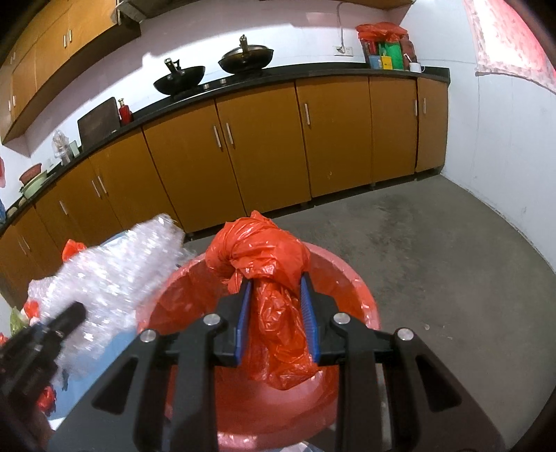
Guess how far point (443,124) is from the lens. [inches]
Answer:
40.3
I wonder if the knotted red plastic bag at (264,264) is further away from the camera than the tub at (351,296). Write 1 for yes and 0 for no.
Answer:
0
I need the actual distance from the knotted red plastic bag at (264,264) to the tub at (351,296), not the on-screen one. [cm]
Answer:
15.5
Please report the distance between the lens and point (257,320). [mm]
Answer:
103
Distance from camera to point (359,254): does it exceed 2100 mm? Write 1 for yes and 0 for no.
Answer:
0
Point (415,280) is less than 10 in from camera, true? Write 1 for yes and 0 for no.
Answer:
0
